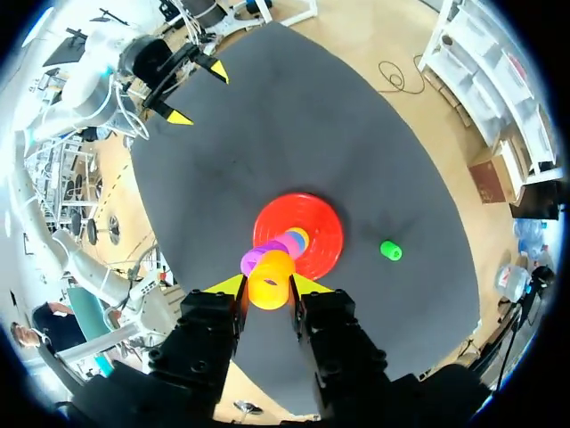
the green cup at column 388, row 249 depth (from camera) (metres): 0.278
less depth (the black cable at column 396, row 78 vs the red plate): red plate
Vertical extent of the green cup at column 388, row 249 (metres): 0.051
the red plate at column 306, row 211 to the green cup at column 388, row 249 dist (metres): 0.164
